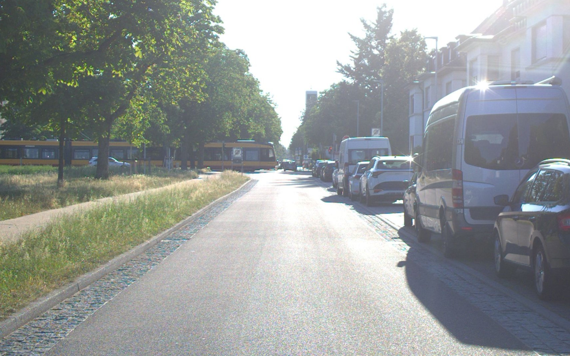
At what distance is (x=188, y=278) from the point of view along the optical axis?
14156mm

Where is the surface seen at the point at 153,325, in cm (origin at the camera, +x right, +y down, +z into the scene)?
(-116, 128, 1001)

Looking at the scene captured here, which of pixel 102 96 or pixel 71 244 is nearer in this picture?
pixel 71 244

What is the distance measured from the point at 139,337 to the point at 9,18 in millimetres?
15462

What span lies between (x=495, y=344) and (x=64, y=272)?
6096 millimetres

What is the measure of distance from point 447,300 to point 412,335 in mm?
2661

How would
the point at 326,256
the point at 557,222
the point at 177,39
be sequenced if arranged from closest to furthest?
the point at 557,222 → the point at 326,256 → the point at 177,39

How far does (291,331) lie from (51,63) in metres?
21.1

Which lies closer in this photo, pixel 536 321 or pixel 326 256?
pixel 536 321

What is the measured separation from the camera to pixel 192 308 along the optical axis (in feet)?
36.4

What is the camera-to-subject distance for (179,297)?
1215 cm

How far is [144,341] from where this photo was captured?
907cm

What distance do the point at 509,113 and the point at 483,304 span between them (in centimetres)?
537

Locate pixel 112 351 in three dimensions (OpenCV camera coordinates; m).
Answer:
(-1.32, 1.32, 8.74)

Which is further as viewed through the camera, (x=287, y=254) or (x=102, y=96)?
(x=102, y=96)

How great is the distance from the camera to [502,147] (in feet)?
54.4

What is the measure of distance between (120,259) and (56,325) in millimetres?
5777

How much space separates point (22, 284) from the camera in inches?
472

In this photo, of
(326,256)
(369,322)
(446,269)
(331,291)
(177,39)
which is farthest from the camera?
(177,39)

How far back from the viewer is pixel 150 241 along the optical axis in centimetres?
1956

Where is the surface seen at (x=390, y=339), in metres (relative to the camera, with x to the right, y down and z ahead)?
(0.88, 1.34, 9.48)

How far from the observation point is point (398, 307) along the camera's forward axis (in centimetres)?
1140

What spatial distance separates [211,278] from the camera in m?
14.1
